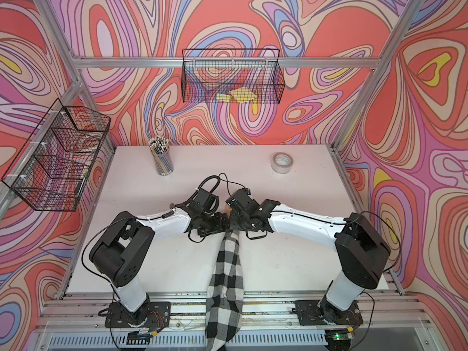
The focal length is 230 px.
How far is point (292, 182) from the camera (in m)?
1.108
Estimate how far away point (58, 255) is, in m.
0.836
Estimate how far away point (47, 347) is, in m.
0.701
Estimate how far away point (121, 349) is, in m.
0.695
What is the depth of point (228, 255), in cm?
82.5
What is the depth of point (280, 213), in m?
0.602
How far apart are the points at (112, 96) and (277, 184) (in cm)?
85.0
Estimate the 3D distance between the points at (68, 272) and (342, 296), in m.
0.916
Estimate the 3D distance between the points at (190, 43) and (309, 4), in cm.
43.0
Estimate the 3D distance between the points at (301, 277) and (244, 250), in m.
0.218
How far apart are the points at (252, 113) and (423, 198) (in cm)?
71.0
